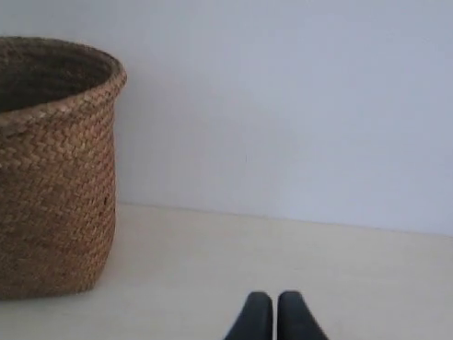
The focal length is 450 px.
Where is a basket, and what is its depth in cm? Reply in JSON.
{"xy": [43, 184], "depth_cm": 43.2}
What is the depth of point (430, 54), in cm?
56.0
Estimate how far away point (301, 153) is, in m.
0.642
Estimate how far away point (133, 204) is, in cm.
69.7
